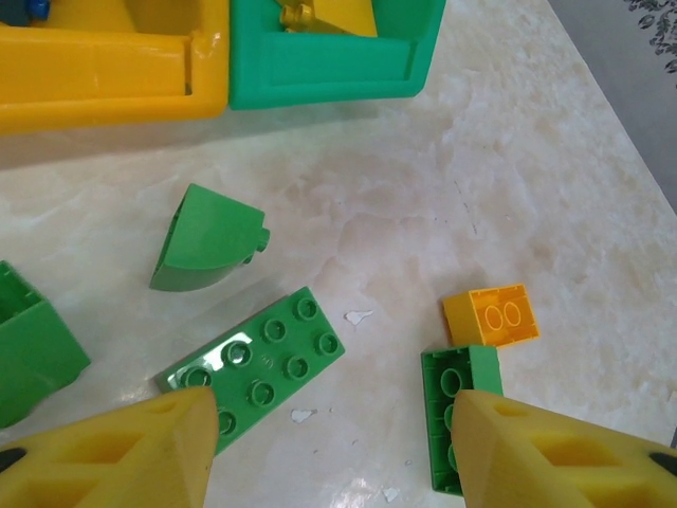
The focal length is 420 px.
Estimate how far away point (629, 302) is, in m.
0.341
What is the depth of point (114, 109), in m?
0.138
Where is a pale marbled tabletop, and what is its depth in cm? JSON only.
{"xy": [507, 159], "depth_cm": 31.2}
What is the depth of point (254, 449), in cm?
15.8
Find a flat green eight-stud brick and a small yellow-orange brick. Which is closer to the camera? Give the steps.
Flat green eight-stud brick: at (260, 361), depth ≈ 15.0 cm
Small yellow-orange brick: at (493, 316), depth ≈ 22.1 cm
Compare the depths: 15.0 < 22.1
Closer to the camera: flat green eight-stud brick
